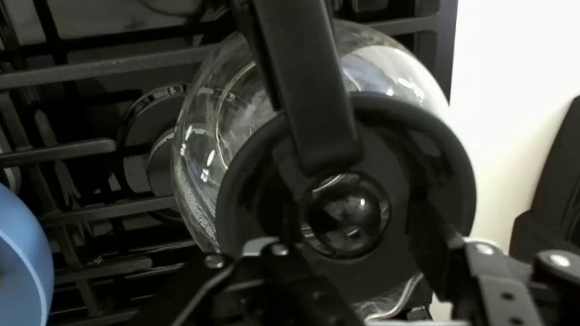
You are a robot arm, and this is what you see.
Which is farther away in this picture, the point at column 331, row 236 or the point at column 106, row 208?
The point at column 106, row 208 is further.
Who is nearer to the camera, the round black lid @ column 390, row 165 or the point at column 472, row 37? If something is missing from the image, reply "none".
That would be the round black lid @ column 390, row 165.
